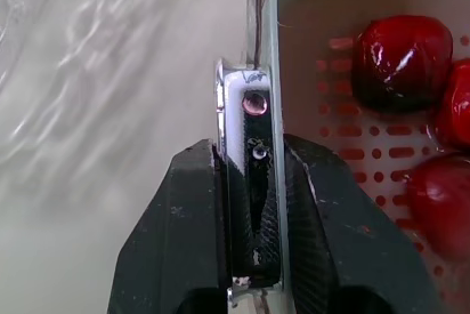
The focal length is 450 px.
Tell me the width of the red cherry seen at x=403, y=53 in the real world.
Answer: 3.0 centimeters.
